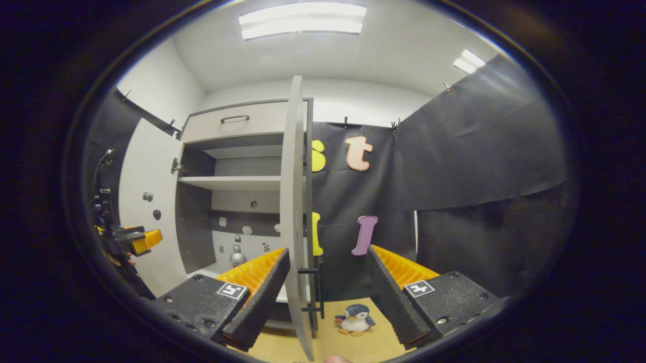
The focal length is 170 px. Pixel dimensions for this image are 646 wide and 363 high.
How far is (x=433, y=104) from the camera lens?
63.6 cm

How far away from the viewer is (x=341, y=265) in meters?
0.903

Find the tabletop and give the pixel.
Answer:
(374, 345)

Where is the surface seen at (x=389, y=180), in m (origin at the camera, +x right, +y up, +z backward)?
(0.443, 0.031, -1.002)

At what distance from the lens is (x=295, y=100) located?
21.2 cm

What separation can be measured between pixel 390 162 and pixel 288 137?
981 mm

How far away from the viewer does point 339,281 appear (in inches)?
34.98

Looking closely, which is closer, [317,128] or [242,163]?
[242,163]

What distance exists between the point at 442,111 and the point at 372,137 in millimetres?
551

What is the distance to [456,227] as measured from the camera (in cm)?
53.3

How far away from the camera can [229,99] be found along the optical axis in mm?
1627

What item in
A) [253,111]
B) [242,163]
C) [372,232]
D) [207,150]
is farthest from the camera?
[372,232]

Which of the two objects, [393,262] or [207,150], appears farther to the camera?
[207,150]

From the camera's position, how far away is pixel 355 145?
1034 millimetres

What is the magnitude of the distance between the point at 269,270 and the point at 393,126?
4.204 ft

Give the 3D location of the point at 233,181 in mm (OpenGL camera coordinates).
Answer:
(-272, 13, -433)

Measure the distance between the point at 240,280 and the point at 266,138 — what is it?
1.592 ft

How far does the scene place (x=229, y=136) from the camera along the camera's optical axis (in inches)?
17.41
